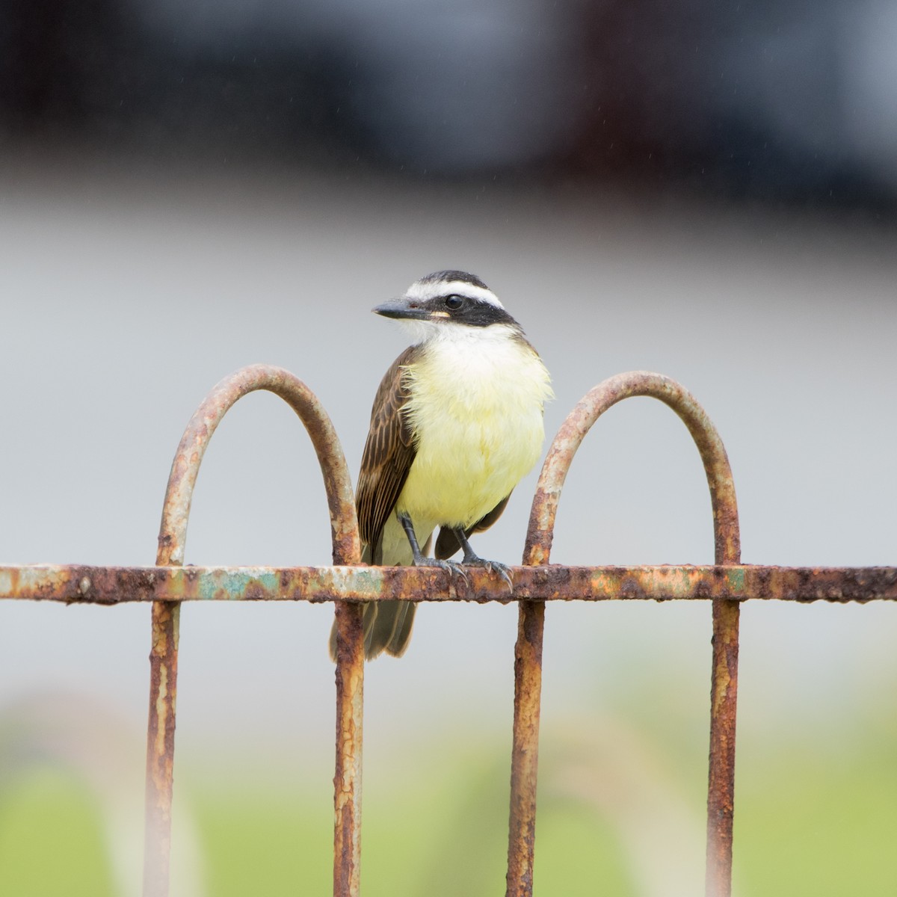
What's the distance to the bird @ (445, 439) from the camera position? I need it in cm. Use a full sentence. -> The bird @ (445, 439) appears at a camera distance of 92.2 centimeters.
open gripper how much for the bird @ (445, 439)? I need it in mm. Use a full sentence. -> The bird @ (445, 439) is approximately 85 millimeters in width.
